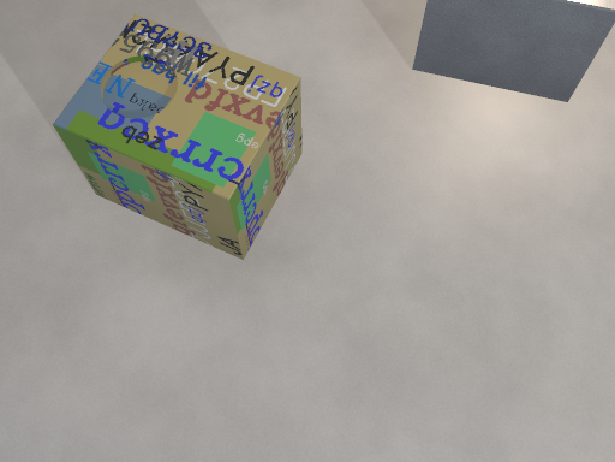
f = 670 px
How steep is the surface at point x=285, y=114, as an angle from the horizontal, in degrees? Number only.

89

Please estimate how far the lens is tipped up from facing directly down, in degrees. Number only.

25

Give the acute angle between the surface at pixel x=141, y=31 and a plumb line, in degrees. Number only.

90

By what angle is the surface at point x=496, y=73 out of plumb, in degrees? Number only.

0

